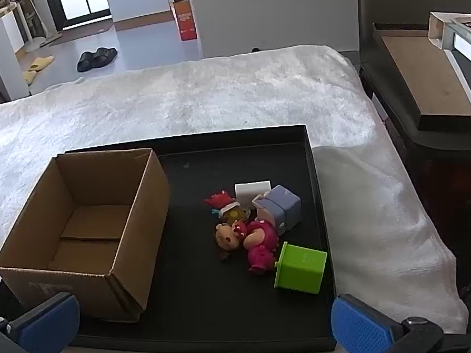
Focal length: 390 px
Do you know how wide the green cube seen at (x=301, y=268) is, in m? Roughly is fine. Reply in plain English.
The width across the green cube seen at (x=301, y=268) works out to 0.05m.
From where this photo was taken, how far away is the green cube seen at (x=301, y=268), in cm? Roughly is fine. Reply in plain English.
Along the camera's viewing axis, the green cube seen at (x=301, y=268) is 36cm out.
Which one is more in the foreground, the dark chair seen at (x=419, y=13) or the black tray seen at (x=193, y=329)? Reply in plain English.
Between the dark chair seen at (x=419, y=13) and the black tray seen at (x=193, y=329), the one more in the foreground is the black tray.
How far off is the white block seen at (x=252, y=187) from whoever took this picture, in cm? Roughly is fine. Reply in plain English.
In this image, the depth of the white block seen at (x=252, y=187) is roughly 46cm.
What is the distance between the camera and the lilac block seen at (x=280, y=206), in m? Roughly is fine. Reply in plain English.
The lilac block seen at (x=280, y=206) is at a depth of 0.42m.
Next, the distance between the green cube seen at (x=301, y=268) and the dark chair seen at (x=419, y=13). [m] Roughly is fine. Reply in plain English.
The green cube seen at (x=301, y=268) and the dark chair seen at (x=419, y=13) sit about 0.78m from each other.
